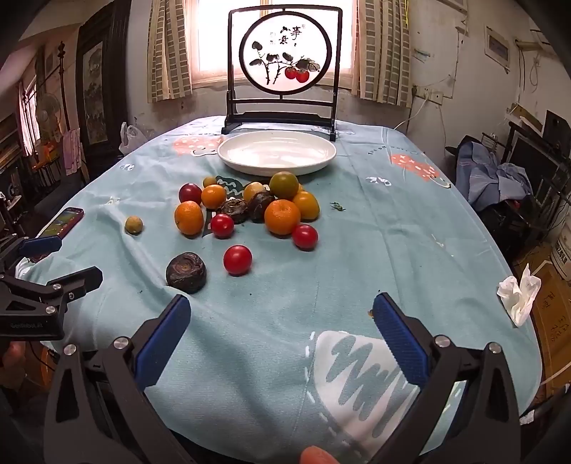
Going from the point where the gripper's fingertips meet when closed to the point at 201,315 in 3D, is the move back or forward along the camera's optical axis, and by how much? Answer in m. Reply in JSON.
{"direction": "forward", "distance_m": 0.033}

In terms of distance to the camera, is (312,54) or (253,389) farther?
(312,54)

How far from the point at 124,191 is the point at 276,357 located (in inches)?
17.47

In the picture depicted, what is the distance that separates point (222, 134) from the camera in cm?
64.2

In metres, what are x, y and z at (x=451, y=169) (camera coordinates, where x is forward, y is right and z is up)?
(1.079, 1.099, 0.414)

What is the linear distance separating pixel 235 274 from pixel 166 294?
78 mm

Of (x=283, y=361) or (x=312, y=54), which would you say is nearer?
(x=283, y=361)

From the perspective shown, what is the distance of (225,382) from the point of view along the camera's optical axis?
132 millimetres

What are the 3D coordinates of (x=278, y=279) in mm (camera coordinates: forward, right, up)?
(227, -5, -49)

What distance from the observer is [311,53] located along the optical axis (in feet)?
1.601

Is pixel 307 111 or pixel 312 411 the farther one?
pixel 307 111

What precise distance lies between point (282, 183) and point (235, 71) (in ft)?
4.117

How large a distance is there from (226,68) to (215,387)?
153.1 centimetres

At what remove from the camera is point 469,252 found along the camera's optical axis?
0.248 m

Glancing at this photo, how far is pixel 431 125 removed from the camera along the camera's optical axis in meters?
1.023

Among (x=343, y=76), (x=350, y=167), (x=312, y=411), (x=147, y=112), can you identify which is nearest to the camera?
(x=312, y=411)

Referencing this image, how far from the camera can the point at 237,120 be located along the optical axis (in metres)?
0.673

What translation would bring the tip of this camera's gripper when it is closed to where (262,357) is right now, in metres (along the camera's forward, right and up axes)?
(0.010, -0.016, -0.053)

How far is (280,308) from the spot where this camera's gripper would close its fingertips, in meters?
0.077

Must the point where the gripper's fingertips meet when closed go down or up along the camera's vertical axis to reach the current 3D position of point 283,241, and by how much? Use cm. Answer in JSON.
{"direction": "up", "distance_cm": 2.6}

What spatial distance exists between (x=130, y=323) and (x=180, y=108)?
155.6 centimetres

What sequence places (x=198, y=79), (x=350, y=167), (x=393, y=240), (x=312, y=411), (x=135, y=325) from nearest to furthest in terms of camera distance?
(x=312, y=411)
(x=135, y=325)
(x=393, y=240)
(x=350, y=167)
(x=198, y=79)

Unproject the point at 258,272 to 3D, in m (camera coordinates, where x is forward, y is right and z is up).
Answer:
(0.233, -0.026, -0.043)

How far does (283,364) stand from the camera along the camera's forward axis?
0.137 meters

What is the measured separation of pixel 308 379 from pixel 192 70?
5.422 feet

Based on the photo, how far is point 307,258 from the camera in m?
0.251

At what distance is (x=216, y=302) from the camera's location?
20.3 cm
